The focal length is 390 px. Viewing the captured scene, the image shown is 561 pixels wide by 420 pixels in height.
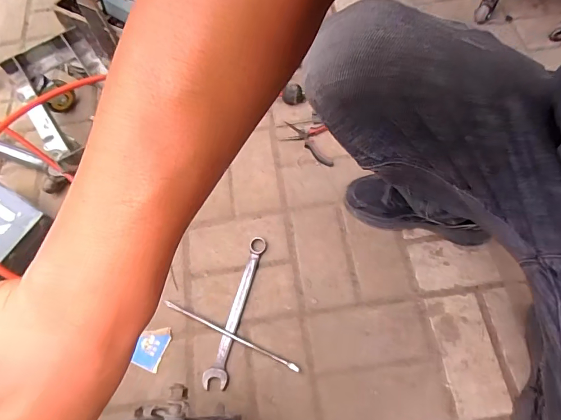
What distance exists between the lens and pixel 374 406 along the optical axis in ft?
1.951

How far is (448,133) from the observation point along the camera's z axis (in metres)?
0.358

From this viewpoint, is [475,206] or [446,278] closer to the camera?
[475,206]

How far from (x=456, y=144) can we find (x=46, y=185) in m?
0.743

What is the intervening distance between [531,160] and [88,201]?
37.4 centimetres

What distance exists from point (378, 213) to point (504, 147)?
340 millimetres

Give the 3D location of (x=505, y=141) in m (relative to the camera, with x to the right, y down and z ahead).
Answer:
(0.209, -0.064, 0.361)

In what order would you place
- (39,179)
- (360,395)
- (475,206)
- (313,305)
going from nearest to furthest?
1. (475,206)
2. (360,395)
3. (313,305)
4. (39,179)

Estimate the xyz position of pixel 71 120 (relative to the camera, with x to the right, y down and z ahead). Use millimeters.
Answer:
(-462, -198, 856)

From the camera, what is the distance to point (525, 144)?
358 millimetres

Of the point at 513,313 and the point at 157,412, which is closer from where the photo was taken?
the point at 157,412

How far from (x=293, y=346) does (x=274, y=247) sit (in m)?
0.176

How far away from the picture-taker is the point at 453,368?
2.024 feet

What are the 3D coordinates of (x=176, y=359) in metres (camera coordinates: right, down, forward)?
(-0.173, 0.249, 0.645)

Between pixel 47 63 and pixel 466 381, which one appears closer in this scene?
pixel 466 381

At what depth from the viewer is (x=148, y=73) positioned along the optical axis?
0.520 feet

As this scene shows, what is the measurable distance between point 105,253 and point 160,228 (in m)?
0.024

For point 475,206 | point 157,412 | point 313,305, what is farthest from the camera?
point 313,305

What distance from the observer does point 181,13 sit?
0.155 m

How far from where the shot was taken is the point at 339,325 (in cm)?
65.6

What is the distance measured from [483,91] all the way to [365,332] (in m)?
0.432

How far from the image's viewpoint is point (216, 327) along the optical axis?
2.185 ft

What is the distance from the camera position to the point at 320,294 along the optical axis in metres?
0.681
